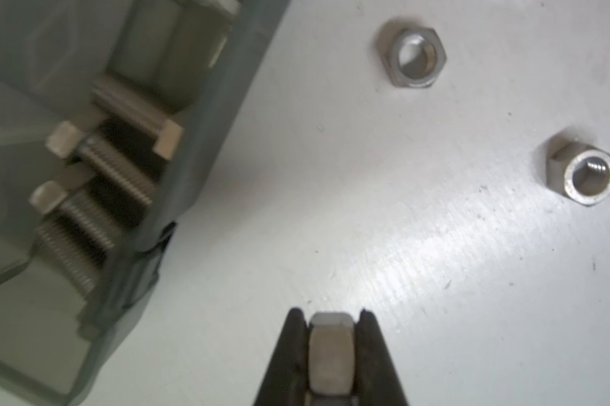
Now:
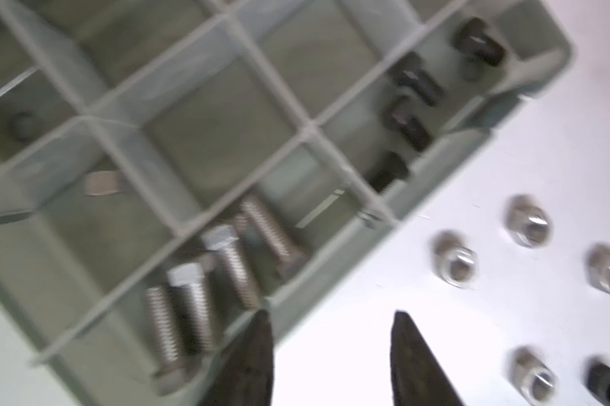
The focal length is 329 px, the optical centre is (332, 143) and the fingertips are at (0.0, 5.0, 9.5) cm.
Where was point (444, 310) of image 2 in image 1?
[411, 140]
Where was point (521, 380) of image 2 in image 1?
[559, 178]
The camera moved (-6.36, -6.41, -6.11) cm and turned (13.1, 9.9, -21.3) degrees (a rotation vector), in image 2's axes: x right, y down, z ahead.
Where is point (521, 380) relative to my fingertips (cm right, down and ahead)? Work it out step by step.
In image 1: (559, 178)
Lens distortion: small
Without the rotation = (559, 178) rotated by (-13.1, -9.9, 21.3) degrees = (458, 319)
Shift in x = 458 - 521 = -63 px
Pixels from centre = 458 - 332 = 126 px
Depth = (focal length × move right - pixels from centre × move ahead) / shift = (329 × (-6.36) - 126 × (-6.11)) / (-63) = (-2092.44 - (-769.86)) / (-63) = -1322.58 / (-63) = 21.0 cm
Right of the camera ≈ 12.0 cm
Down from the camera ≈ 14.2 cm
From the fingertips = (right, down, depth) - fingertips = (12.0, 14.2, 21.0) - (0.0, 5.0, 9.5) = (12.0, 9.2, 11.5) cm
If I closed now, would that point be between the fingertips? no
